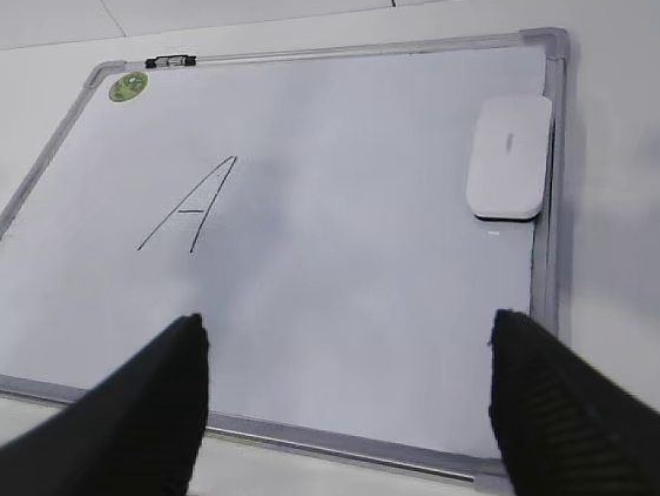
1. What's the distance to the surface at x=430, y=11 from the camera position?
67.6 cm
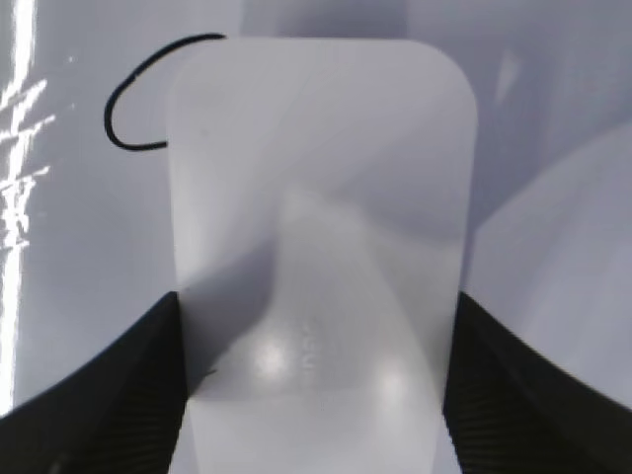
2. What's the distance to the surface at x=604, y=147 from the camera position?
13.7 cm
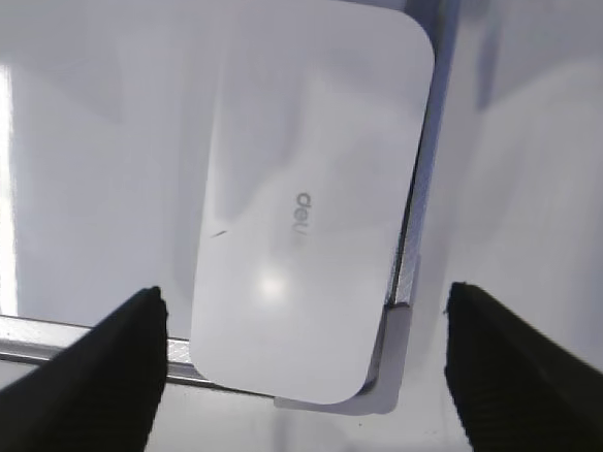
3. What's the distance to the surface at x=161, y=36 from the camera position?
17.7 cm
